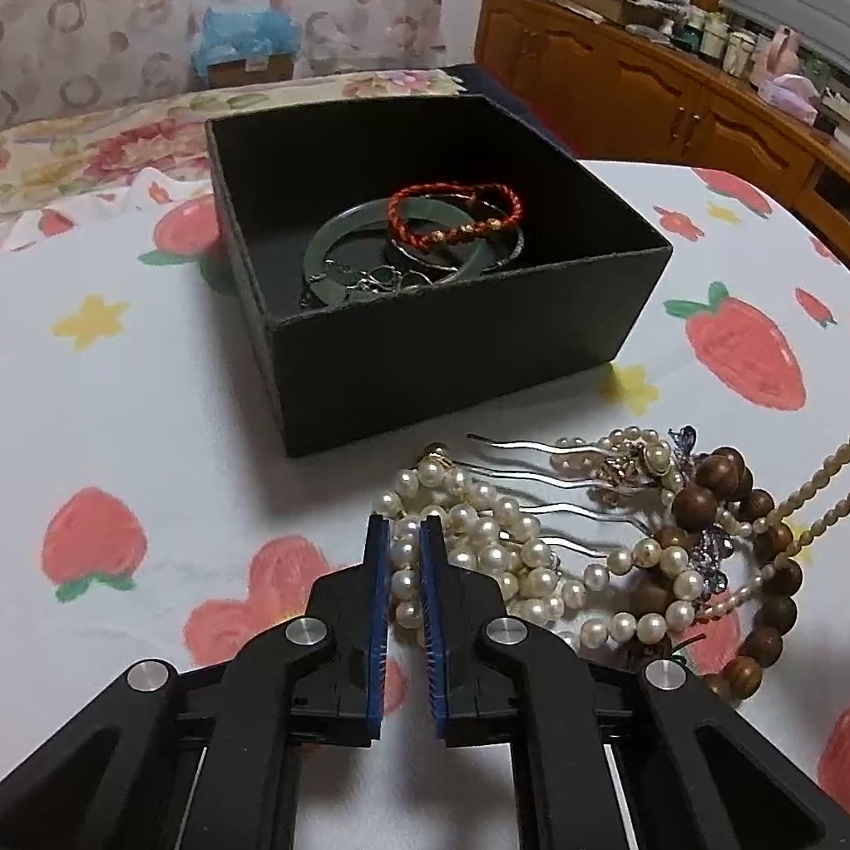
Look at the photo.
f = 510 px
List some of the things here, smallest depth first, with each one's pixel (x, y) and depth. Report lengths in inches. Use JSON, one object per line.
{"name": "black box", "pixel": [590, 264], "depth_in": 5.1}
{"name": "red braided bracelet", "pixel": [508, 199], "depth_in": 8.0}
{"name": "green jade bangle", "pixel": [373, 214], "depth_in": 8.3}
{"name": "wooden cabinet", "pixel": [722, 133], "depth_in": 40.5}
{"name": "wooden cabinet", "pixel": [648, 105], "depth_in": 47.6}
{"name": "cardboard box", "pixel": [278, 66], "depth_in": 56.4}

